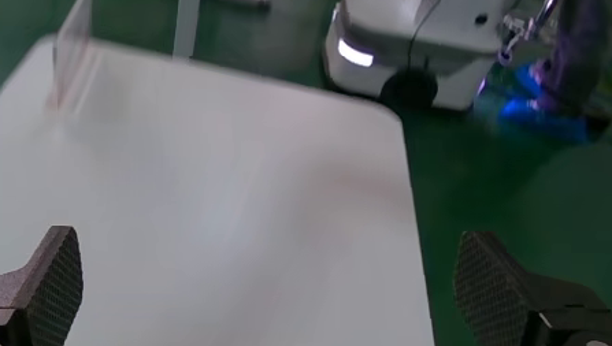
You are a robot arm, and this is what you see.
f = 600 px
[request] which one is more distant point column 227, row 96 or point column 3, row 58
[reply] Point column 3, row 58.
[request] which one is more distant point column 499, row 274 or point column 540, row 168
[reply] Point column 540, row 168.
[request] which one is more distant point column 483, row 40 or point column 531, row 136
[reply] Point column 531, row 136.
